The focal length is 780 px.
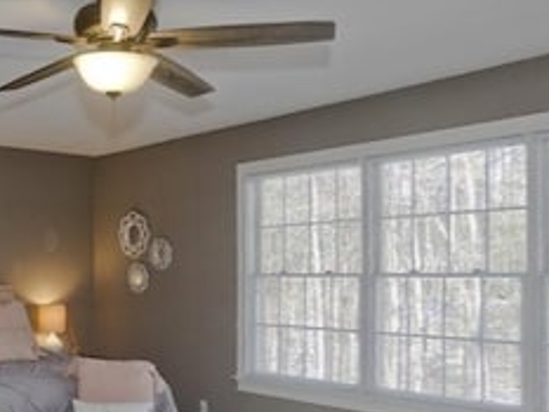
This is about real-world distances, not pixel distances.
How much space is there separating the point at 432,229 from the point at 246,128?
5.23 feet

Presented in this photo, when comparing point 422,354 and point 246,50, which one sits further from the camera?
point 422,354

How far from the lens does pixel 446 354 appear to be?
15.8 ft

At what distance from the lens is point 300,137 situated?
18.1 ft

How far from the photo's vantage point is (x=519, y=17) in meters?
3.85

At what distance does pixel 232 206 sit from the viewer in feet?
19.3

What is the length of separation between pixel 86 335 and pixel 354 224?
9.51ft

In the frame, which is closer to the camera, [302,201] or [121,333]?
[302,201]

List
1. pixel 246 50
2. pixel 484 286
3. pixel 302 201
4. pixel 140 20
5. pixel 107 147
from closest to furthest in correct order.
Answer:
pixel 140 20, pixel 246 50, pixel 484 286, pixel 302 201, pixel 107 147

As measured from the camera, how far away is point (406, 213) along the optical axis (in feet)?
16.6

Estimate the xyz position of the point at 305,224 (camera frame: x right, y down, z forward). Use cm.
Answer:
(18, 14, 557)

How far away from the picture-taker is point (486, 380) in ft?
15.3

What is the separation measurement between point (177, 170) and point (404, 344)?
2.31m

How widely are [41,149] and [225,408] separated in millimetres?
2742

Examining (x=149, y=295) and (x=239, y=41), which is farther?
(x=149, y=295)

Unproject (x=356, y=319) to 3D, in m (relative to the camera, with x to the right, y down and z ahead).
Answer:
(0.50, 0.74, 5.24)

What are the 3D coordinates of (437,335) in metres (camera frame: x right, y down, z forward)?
(0.91, 0.77, 4.87)

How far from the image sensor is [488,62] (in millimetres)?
4556

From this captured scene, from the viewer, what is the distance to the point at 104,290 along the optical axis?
6871mm

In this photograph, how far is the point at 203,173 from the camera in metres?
6.10

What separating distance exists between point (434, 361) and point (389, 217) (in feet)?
2.99

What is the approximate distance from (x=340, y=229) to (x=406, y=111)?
0.87m

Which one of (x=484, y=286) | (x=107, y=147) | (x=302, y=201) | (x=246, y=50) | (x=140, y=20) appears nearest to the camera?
(x=140, y=20)
